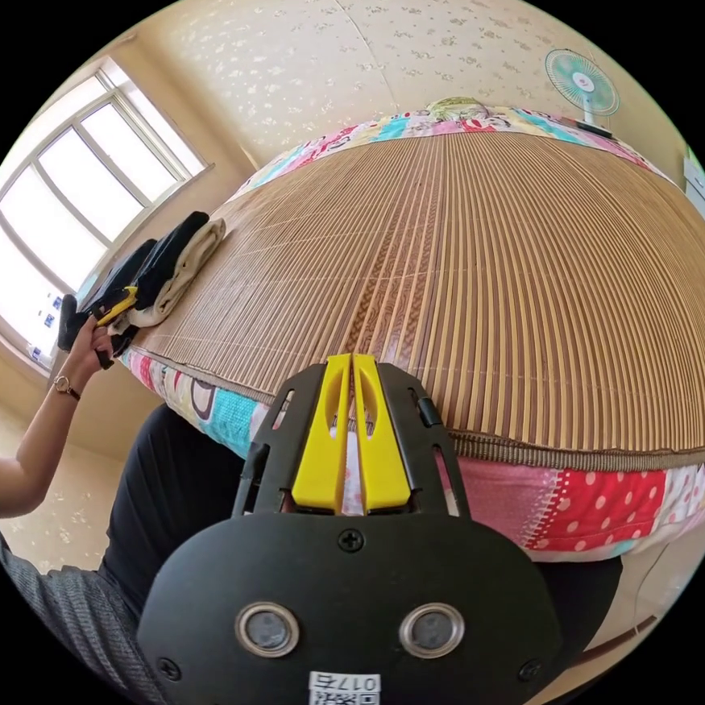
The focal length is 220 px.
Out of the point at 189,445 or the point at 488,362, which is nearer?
the point at 488,362

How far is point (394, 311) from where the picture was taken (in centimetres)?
20.2

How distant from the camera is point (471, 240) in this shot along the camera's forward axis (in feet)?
0.71

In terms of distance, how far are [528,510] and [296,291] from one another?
1.020 ft

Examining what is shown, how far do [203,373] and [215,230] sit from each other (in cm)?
57.5

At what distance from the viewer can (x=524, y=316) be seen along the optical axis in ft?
0.50

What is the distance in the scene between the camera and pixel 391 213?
302 millimetres

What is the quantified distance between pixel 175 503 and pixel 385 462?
41.7 centimetres

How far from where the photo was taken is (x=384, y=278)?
0.756 feet

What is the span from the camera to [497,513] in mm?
105

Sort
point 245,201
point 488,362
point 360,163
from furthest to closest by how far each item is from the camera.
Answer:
point 245,201, point 360,163, point 488,362

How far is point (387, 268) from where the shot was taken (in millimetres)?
238

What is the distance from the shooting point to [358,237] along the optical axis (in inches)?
11.55

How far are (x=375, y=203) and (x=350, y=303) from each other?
0.763 ft

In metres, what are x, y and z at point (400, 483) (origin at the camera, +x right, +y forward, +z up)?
(0.015, 0.061, -0.040)

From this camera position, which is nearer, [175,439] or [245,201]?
[175,439]

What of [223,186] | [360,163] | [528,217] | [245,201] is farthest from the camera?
[223,186]

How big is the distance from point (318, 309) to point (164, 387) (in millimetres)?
330

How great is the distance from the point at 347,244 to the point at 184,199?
1.91 m

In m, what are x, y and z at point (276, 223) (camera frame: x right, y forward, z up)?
(-0.169, 0.449, 0.293)

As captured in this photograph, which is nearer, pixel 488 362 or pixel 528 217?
pixel 488 362

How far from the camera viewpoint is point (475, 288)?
0.18 m

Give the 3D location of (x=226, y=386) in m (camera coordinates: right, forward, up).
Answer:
(-0.143, 0.231, -0.037)
